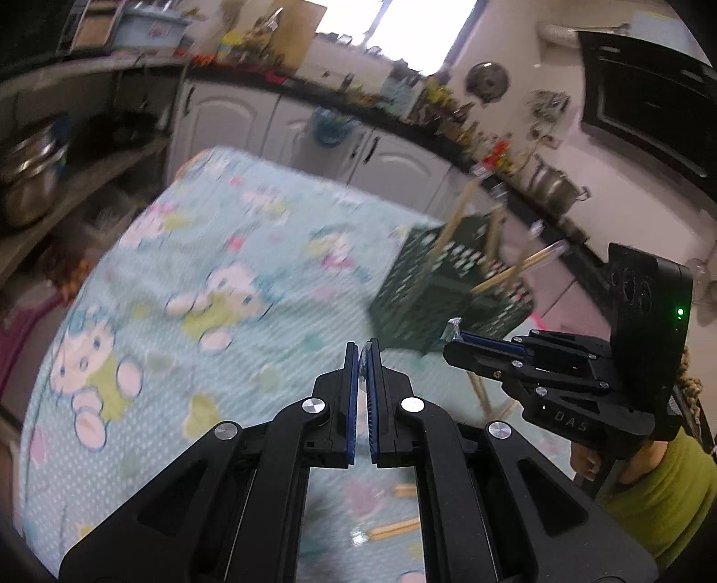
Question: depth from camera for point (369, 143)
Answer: 1052 mm

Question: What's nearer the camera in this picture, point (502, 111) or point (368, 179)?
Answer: point (368, 179)

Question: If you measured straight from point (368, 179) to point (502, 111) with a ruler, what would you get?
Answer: 1193 mm

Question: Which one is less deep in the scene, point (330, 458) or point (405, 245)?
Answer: point (330, 458)

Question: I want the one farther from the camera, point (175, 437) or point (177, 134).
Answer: point (177, 134)

